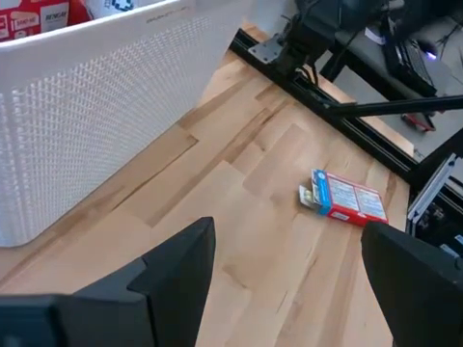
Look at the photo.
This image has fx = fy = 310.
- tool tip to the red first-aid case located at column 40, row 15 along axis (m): 0.314
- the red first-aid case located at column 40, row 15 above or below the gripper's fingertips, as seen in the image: above
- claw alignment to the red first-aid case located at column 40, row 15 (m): 0.274 left, 0.110 up
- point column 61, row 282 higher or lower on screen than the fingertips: lower
